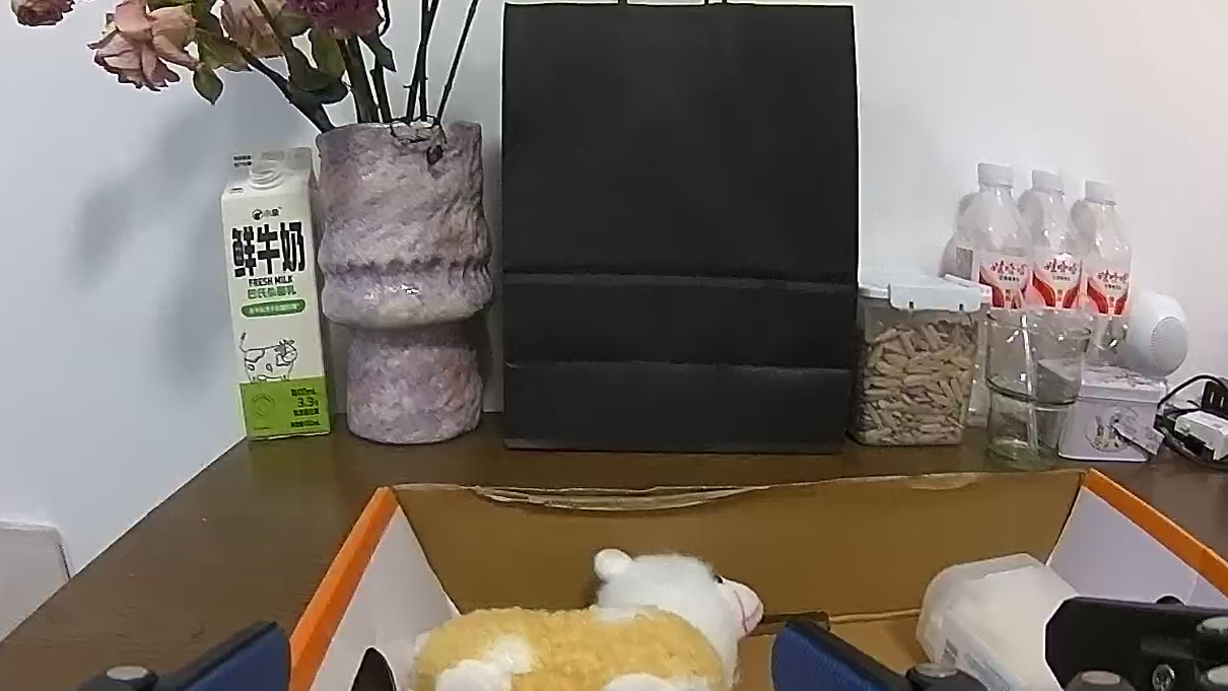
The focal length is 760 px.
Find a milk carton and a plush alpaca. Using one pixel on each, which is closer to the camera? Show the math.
Milk carton: at (276, 340), depth ~ 57.5 cm
Plush alpaca: at (626, 679), depth ~ 20.6 cm
Compare the depths: 20.6 < 57.5
Closer: plush alpaca
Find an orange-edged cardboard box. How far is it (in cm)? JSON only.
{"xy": [851, 550], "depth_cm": 30.9}
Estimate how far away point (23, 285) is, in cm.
69.3
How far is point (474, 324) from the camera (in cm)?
58.1
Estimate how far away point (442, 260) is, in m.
0.527
